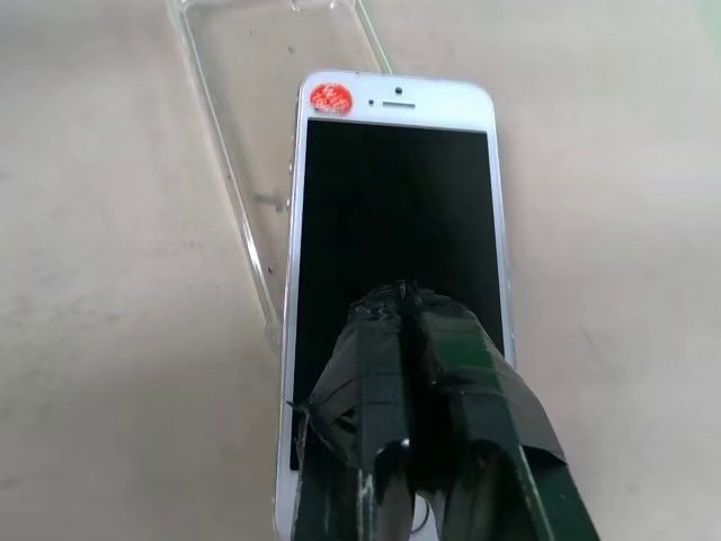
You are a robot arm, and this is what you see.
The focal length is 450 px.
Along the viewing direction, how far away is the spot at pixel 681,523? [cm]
Approx. 11.8 cm
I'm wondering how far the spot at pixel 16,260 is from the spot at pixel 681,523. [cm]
Approx. 19.4 cm
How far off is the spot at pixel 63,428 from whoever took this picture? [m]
Approx. 0.110 m
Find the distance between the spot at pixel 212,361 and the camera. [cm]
Approx. 11.8 cm
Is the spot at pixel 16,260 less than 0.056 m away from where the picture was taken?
No
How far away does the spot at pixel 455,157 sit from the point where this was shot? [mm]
Approx. 136 mm
